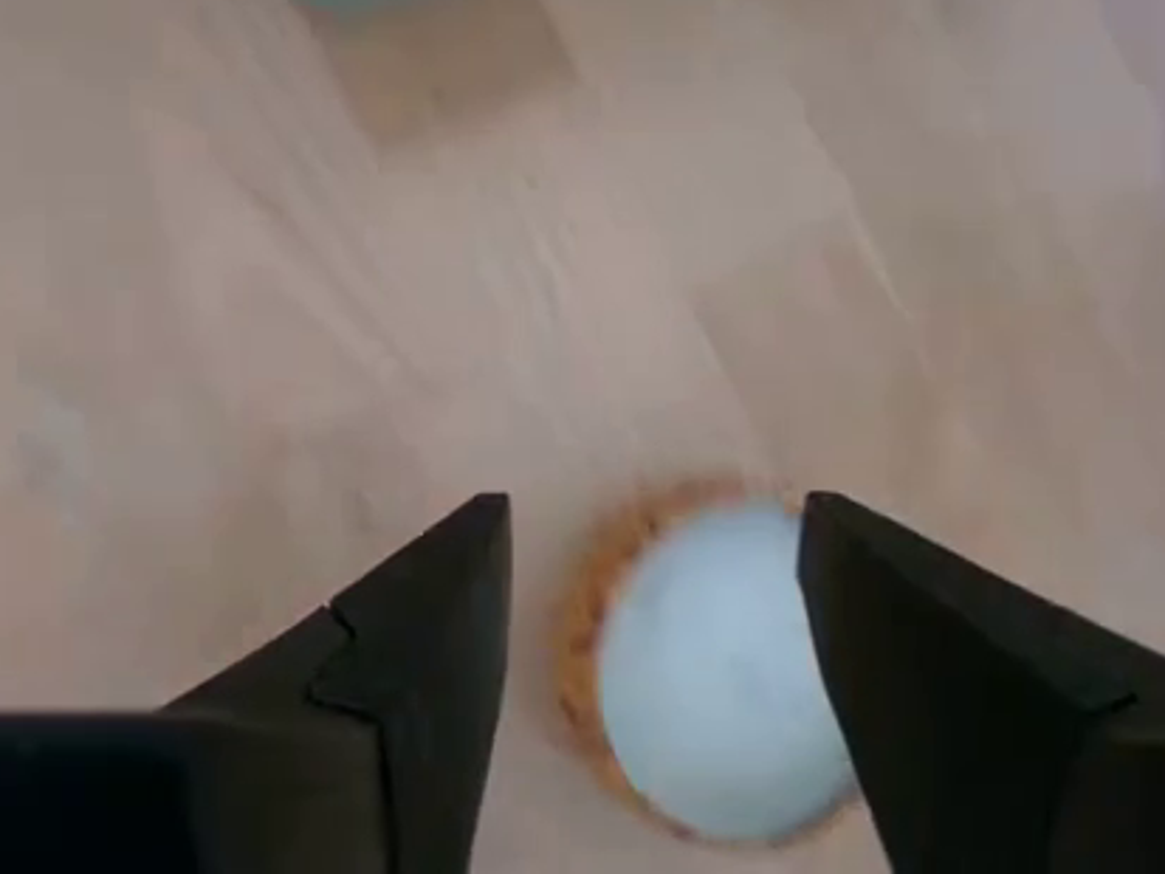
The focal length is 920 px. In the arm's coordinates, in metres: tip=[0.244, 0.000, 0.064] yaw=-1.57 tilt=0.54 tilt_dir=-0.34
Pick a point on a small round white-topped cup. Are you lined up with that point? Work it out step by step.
Small round white-topped cup: pixel (717, 663)
Where the gripper would land: (537, 521)
Error right in the picture ~ 0.025 m
Error up in the picture ~ -0.023 m
Picture right, in the arm's axes = (cos(yaw), sin(yaw)) = (cos(-1.57), sin(-1.57)) = (0.001, -1.000)
Picture up, in the arm's axes = (-sin(yaw), cos(yaw)) = (1.000, 0.001)
Move = error right * picture right + error up * picture up = 0.025 * (0.001, -1.000) + (-0.023) * (1.000, 0.001) = (-0.023, -0.025) m
Goal = tip + move = (0.244, 0.000) + (-0.023, -0.025) = (0.221, -0.025) m
Distance to move = sqrt((-0.023)**2 + (-0.025)**2) = 0.034 m
Lined up (within 0.02 m)? 0.034 >= 0.02, so no
